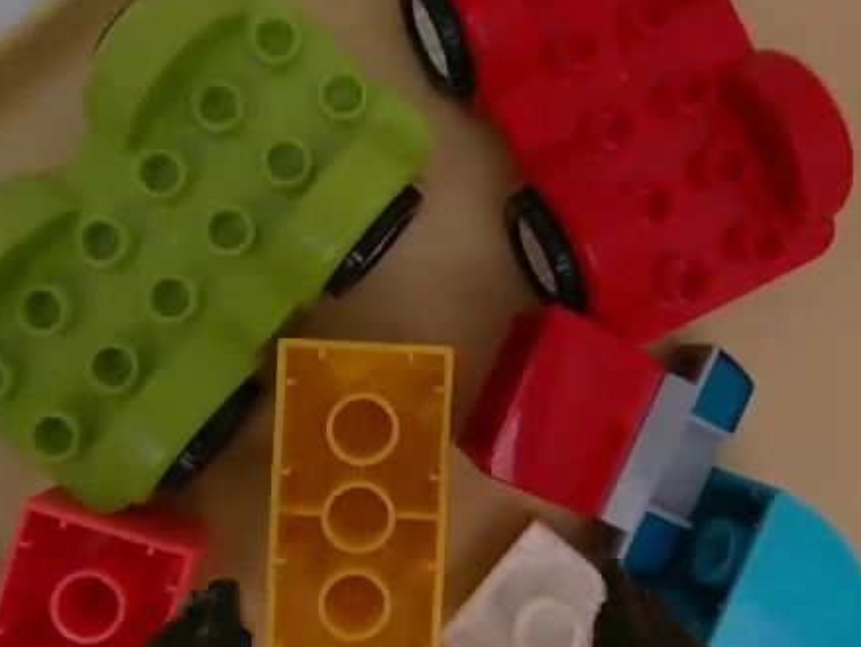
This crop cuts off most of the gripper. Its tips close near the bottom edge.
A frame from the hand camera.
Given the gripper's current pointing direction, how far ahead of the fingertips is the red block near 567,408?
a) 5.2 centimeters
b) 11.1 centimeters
a)
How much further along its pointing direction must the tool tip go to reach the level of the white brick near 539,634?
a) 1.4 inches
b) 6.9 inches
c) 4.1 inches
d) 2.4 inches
a)
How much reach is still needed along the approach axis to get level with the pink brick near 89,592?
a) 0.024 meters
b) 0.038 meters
b)
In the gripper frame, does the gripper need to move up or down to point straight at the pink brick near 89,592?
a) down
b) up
a)
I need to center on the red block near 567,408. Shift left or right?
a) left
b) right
b)
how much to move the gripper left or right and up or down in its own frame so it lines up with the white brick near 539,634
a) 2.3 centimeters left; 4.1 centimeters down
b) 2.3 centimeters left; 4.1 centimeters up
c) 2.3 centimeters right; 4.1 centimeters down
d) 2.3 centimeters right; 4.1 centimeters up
c)
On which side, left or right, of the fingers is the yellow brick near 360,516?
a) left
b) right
a)
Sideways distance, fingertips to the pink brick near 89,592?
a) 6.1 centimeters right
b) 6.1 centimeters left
b)
